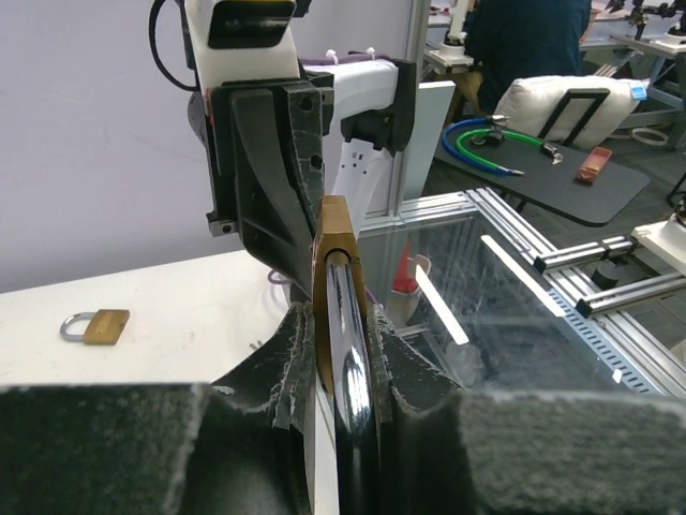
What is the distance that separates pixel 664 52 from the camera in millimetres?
2102

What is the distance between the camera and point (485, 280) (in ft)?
2.689

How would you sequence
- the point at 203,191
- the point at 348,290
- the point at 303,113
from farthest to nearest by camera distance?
the point at 203,191
the point at 303,113
the point at 348,290

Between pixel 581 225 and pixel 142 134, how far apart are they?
40.37 inches

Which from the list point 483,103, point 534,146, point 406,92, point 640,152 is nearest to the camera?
point 406,92

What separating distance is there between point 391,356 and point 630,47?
2979 millimetres

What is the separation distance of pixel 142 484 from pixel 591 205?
3.935 ft

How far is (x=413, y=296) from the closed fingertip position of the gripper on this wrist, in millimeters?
647

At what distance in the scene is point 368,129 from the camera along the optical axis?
574 millimetres

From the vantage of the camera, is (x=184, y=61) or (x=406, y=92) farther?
(x=184, y=61)

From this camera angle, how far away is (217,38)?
0.212 metres

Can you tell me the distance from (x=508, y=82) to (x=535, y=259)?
48.05 inches

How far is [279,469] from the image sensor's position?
63mm

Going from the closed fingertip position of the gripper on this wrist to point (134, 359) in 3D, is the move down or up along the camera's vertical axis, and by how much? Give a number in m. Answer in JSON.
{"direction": "down", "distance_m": 0.136}

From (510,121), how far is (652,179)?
176.9 centimetres

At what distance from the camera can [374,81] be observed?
0.496 m

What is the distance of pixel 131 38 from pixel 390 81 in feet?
1.302

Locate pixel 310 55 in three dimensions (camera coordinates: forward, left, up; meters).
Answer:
(0.710, 0.056, 0.350)

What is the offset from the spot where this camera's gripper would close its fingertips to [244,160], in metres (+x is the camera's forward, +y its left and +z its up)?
(0.094, 0.057, 0.077)

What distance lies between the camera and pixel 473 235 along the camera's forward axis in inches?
36.71

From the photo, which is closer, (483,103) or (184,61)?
(184,61)

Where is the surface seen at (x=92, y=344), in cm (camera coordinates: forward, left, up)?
(67.4, 40.6, -13.5)

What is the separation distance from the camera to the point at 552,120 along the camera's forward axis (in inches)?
62.82

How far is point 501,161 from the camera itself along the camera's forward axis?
121.2 centimetres

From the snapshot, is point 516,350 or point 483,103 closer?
point 516,350

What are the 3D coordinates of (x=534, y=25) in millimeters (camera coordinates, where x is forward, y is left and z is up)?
(1600, -734, 910)

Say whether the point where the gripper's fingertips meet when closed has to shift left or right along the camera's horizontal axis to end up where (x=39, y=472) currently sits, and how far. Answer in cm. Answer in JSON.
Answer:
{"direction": "left", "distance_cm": 2.2}
